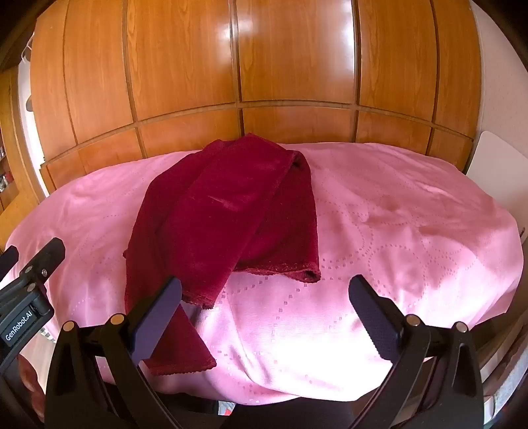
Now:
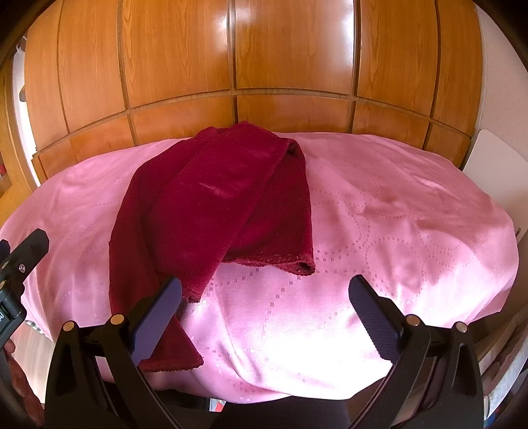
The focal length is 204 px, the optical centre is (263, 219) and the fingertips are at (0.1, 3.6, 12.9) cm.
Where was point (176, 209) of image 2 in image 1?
[189, 222]
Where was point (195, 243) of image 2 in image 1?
[207, 253]
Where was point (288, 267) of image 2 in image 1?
[295, 275]
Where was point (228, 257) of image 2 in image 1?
[238, 267]
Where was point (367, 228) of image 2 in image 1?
[370, 236]
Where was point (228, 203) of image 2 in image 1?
[237, 216]
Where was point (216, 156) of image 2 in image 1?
[225, 170]
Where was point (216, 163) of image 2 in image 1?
[225, 176]
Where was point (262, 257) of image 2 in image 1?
[270, 266]
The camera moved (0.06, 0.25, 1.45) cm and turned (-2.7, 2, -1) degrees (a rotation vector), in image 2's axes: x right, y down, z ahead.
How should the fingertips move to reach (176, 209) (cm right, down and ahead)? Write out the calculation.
Match in image 1: (189, 222)
Lens distortion: small
Without the rotation = (189, 222) rotated by (2.7, -2, 1) degrees = (181, 211)
Shift in x = 181 - 176 = 5 px, too small to triangulate
Depth by eye ~ 23.2 cm
Right of the camera ~ -10.5 cm
Down from the camera ~ -1.1 cm
Offset = (right, down, depth) - fingertips = (-10.5, -1.1, 23.2) - (0.1, 3.6, 12.9) = (-10.6, -4.7, 10.3) cm
Is that point where the fingertips would close? no
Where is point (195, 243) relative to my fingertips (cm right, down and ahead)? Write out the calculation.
Match in image 1: (207, 253)
Lens distortion: small
Without the rotation = (207, 253) rotated by (2.7, -2, 1) degrees = (199, 242)
Shift in x = 199 - 195 = 4 px, too small to triangulate
Depth by eye ~ 20.6 cm
Right of the camera ~ -7.2 cm
Down from the camera ~ 2.5 cm
Offset = (right, down, depth) - fingertips = (-7.2, 2.5, 20.6) - (0.1, 3.6, 12.9) = (-7.3, -1.1, 7.7) cm
Is that point where the fingertips would close? no
